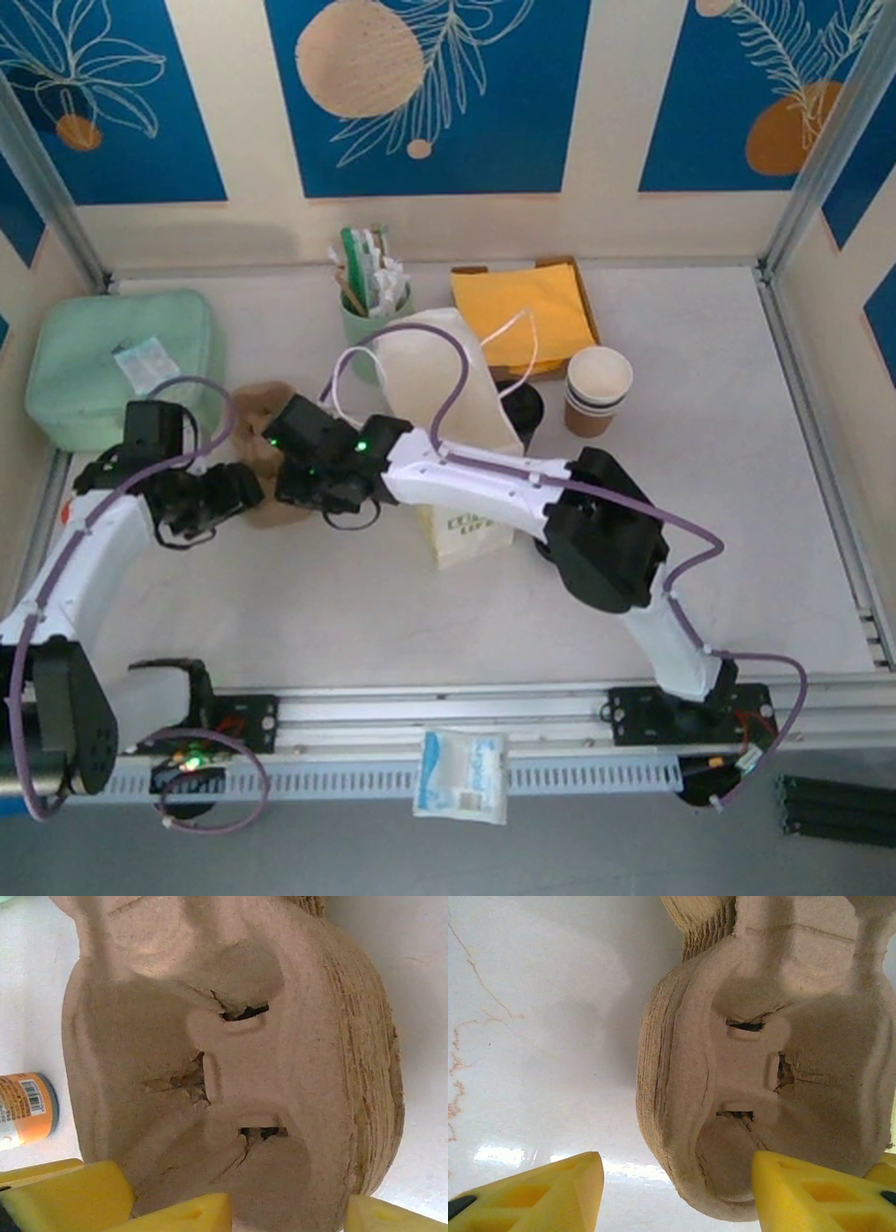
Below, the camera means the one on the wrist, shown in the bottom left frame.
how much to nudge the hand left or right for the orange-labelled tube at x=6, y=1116 0.192 metres to the left
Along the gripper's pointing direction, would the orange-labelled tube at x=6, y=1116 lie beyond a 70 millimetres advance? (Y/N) Y
